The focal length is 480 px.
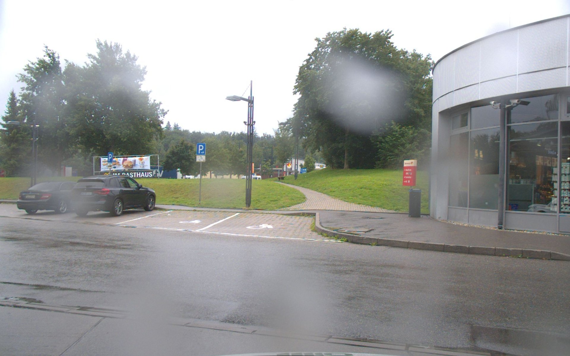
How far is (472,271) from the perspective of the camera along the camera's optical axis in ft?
26.3

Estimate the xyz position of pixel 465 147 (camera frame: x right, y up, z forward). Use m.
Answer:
(6.21, 0.93, 16.90)

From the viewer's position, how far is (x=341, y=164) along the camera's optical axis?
166 feet

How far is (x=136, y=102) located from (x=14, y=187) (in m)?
15.8

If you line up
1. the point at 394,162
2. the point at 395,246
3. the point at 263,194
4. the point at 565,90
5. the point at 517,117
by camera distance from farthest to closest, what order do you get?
the point at 394,162 > the point at 263,194 > the point at 517,117 > the point at 565,90 > the point at 395,246

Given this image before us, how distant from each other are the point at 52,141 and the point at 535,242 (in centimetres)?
5197

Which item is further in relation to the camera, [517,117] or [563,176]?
[517,117]

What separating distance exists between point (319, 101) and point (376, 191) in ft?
51.5

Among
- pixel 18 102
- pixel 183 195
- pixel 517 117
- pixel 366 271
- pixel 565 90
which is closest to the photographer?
pixel 366 271

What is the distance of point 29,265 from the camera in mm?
8284

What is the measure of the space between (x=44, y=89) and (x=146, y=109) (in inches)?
493

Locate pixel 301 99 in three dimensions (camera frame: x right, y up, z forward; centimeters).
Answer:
(107, 670, 4470)

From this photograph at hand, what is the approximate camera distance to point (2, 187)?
1567 inches

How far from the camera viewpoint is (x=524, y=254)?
31.6ft

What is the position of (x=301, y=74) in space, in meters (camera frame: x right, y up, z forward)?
(1.09, 8.81, 44.18)

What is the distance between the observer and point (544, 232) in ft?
42.7

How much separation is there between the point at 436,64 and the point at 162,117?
42.2 metres

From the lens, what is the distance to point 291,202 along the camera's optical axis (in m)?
24.0

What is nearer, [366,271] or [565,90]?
[366,271]

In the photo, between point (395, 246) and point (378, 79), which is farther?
point (378, 79)

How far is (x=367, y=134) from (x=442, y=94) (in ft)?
106

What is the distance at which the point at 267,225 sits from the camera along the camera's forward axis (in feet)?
53.0

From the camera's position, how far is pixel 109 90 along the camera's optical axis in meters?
49.8
